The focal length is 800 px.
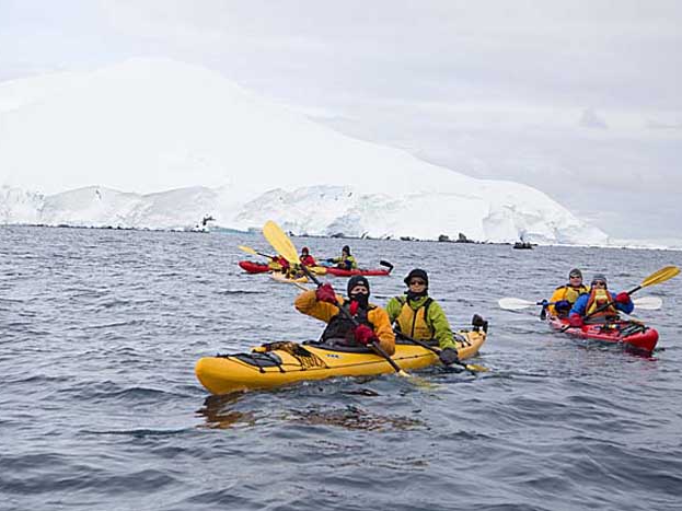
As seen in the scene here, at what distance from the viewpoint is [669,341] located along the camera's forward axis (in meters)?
13.5

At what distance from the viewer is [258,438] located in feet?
20.2

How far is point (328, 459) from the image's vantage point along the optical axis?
18.8 feet

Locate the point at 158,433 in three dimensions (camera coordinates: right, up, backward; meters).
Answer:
(-1.41, -1.37, -6.18)

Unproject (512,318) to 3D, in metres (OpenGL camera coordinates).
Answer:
(3.40, -1.26, -15.89)

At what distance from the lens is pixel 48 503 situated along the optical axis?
15.4 feet

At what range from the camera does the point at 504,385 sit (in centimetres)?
885

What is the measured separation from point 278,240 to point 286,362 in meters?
3.46

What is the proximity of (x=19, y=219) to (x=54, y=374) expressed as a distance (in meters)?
71.3

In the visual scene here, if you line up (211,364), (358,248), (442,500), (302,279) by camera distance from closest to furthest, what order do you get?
1. (442,500)
2. (211,364)
3. (302,279)
4. (358,248)

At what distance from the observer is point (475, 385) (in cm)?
877

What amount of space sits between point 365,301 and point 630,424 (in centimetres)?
292

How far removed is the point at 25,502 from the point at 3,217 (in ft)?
248

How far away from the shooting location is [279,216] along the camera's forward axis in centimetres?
7412

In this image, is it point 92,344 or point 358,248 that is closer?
point 92,344

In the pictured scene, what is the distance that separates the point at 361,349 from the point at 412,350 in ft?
2.80

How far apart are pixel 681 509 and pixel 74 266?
2287cm

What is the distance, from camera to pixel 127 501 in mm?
4722

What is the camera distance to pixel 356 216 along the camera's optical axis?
7594 cm

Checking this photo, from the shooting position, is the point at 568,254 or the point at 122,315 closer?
the point at 122,315

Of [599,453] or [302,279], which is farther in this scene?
[302,279]

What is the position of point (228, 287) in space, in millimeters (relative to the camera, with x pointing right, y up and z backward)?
(-2946, -830, -20998)

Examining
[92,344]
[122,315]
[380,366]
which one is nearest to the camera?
[380,366]
